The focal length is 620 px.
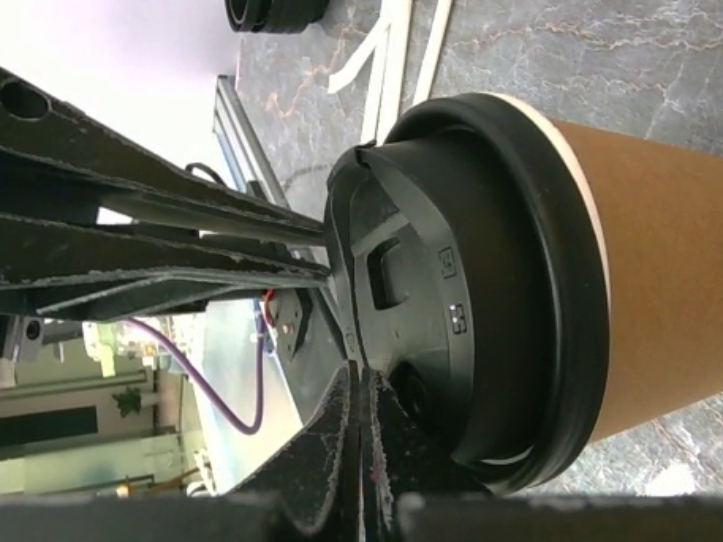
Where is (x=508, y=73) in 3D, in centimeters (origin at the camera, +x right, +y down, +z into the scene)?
(6.3, -8.4, 26.5)

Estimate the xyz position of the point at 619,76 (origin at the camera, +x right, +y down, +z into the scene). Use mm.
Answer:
(88, -66, 211)

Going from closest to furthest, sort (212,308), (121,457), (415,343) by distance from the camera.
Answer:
(415,343), (212,308), (121,457)

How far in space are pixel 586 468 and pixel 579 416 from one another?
14.5cm

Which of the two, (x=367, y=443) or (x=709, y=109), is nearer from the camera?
(x=367, y=443)

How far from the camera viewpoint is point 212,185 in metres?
0.157

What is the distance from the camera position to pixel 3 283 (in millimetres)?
130

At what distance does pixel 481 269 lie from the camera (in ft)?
0.339

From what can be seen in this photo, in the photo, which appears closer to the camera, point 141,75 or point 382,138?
point 382,138

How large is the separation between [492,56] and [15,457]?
6.000 m

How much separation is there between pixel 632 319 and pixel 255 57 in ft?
1.917

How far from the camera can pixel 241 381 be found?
773 mm

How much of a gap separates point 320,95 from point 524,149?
381mm

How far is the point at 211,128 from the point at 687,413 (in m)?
0.744

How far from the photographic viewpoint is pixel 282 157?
562 millimetres

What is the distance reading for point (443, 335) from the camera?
0.115 m

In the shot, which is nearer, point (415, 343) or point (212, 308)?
point (415, 343)

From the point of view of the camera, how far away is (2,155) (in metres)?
0.137

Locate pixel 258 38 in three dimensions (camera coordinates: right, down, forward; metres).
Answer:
(-0.100, -0.227, 0.615)

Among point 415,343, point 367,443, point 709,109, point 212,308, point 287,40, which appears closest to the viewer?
point 367,443

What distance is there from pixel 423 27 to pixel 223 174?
496 millimetres

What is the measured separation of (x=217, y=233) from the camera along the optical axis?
171 mm

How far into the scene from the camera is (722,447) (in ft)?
0.594
